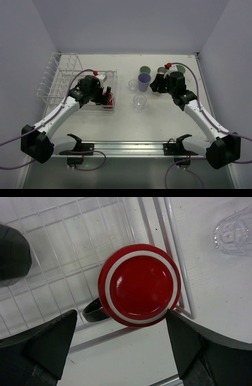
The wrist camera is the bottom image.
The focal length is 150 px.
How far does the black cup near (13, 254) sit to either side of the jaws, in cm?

Left by 12.0 cm

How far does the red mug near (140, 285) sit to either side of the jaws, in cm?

Right by 1.9 cm

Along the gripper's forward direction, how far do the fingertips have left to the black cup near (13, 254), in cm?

6.6 cm

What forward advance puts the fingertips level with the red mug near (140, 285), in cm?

2.0 cm

